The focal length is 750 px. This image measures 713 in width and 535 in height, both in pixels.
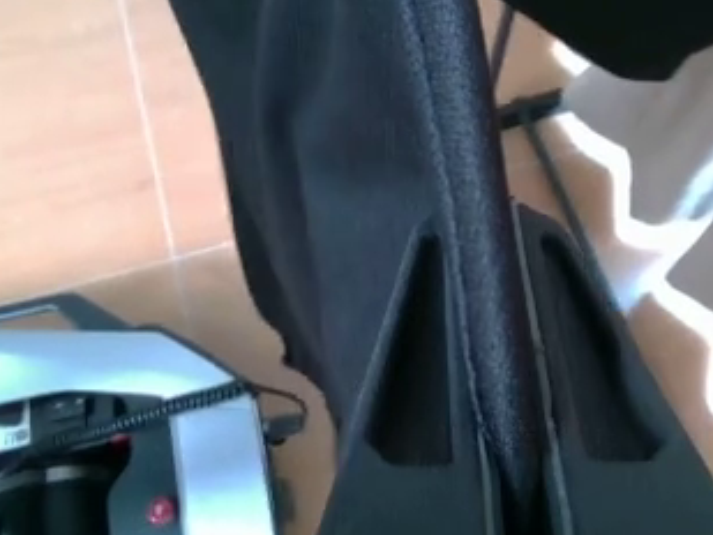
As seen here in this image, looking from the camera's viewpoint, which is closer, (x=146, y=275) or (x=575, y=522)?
(x=575, y=522)

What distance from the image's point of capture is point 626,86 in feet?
3.932

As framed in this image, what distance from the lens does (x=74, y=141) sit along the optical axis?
4.348ft

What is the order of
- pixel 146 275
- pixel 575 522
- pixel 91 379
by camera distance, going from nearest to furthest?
pixel 575 522 → pixel 91 379 → pixel 146 275

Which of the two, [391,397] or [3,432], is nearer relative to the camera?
[391,397]

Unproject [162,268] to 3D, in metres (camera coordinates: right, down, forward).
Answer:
(-0.310, 0.001, 1.231)

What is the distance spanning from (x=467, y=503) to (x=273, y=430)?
2.944ft

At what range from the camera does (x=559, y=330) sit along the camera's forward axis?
0.327 ft

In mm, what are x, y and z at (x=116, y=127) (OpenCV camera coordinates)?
(-415, -244, 1333)

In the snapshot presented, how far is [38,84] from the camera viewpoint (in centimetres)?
137.1

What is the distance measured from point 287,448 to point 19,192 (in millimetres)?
631

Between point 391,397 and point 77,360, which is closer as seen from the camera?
point 391,397

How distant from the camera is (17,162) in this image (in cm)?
131.3

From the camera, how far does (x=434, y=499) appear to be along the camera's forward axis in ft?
0.265

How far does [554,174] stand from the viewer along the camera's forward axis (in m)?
1.320

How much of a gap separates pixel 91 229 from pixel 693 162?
0.958 m

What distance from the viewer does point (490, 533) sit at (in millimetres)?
78

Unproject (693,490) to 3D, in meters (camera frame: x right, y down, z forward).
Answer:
(0.038, 0.025, 0.080)

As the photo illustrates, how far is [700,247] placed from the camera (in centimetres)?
115.5

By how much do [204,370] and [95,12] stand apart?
2.758 ft

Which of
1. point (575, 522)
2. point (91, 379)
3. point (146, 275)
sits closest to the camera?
point (575, 522)

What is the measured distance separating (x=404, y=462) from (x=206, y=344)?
1.122m
